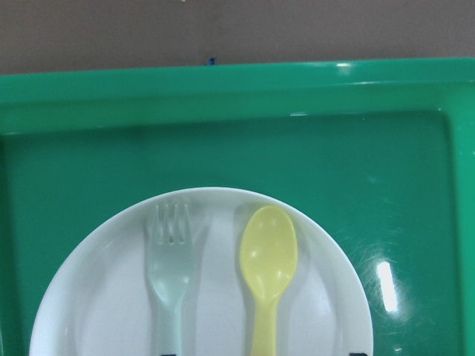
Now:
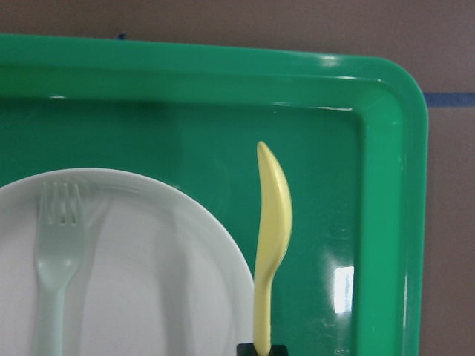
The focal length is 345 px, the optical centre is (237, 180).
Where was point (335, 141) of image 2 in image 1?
[424, 138]
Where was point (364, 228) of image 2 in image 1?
[460, 223]
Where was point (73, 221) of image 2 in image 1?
[181, 239]
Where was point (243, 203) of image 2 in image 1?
[338, 208]
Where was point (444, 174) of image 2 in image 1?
out of view
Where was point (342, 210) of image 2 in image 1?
[436, 207]
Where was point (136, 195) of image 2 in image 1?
[237, 209]
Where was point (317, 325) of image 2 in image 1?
[421, 326]
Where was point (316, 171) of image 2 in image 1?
[407, 170]
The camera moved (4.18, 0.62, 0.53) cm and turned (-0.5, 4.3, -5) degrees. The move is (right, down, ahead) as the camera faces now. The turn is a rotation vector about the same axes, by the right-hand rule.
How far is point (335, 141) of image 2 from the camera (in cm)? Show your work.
Match in image 1: (424, 138)
Lens distortion: small
Without the rotation = (424, 138) rotated by (0.5, -4.3, 5) degrees = (395, 151)
Shift in x = 395 - 335 = 60 px
Pixels from centre = 395 - 237 = 158 px
Depth = (focal length * move right - pixels from centre * move ahead) / shift = (345 * 4.18 - 158 * 0.53) / 60 = (1442.1 - 83.74) / 60 = 1358.36 / 60 = 22.6 cm
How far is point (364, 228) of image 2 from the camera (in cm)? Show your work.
Match in image 1: (460, 223)
Lens distortion: small
Without the rotation = (460, 223) rotated by (0.5, -4.3, 5) degrees = (421, 235)
Shift in x = 421 - 364 = 57 px
Pixels from centre = 421 - 237 = 184 px
Depth = (focal length * move right - pixels from centre * move ahead) / shift = (345 * 4.18 - 184 * 0.53) / 57 = (1442.1 - 97.52) / 57 = 1344.58 / 57 = 23.6 cm
